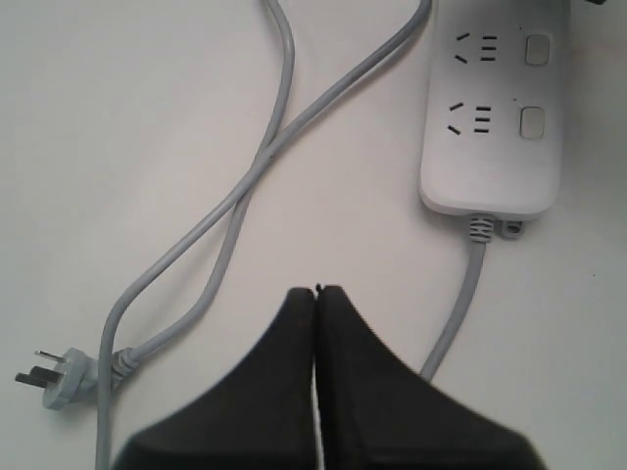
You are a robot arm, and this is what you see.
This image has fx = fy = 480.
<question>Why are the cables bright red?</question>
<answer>They aren't red; they're grey.</answer>
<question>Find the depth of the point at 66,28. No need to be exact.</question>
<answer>Estimated at 360 millimetres.</answer>
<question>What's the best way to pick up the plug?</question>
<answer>Grip it by its solid body rather than pulling on the cord or touching the metal pins.</answer>
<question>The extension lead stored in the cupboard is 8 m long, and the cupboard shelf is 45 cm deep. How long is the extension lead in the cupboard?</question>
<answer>The extension lead in the cupboard is 8 m long.</answer>
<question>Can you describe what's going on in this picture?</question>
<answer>A pale surface holds some electrical gear, with a white power strip at the upper right and a grey plug at the lower left. Grey cables run across the surface, two of them crossing on the left side. A dark, pointed shape, probably part of the gripper, pokes in from the bottom.</answer>
